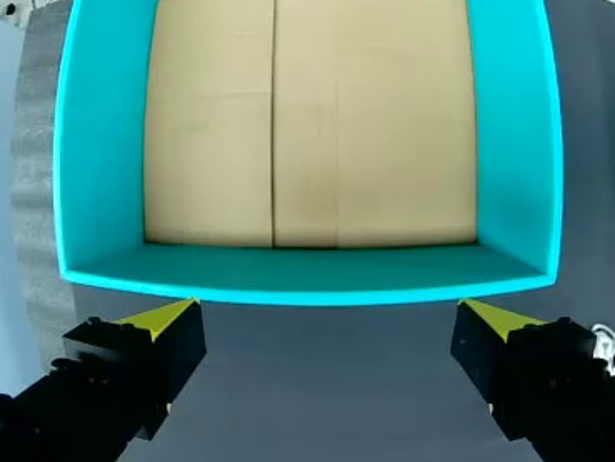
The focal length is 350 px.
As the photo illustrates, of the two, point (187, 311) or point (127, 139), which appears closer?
point (187, 311)

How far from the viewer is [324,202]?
0.34m

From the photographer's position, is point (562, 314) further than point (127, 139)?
Yes

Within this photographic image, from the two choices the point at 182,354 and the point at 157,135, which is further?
the point at 157,135

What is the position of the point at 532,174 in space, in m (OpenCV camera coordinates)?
(0.170, -0.037, 0.225)

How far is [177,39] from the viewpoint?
1.054ft

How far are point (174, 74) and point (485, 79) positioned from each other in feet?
1.05

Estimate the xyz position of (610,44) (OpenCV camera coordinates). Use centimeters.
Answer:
(40.9, -23.0, 28.9)

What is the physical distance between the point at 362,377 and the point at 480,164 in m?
0.27

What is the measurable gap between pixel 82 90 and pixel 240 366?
32.2cm

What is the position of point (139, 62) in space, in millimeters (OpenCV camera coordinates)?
(-181, -168, 309)

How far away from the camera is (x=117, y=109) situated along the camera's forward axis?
0.28m

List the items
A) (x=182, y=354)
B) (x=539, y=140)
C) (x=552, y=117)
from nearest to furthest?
1. (x=182, y=354)
2. (x=552, y=117)
3. (x=539, y=140)

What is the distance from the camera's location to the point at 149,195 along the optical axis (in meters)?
0.35

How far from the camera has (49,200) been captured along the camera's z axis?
14.75 inches

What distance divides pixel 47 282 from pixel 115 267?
0.26 m

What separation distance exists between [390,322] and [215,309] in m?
0.19

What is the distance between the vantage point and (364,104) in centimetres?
32.4

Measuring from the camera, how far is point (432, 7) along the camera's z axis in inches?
11.86

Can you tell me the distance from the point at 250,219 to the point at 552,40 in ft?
1.33

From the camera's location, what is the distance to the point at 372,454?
1.301ft

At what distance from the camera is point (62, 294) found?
15.50 inches

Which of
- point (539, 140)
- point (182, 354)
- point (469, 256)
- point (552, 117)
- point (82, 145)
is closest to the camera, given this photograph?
point (182, 354)
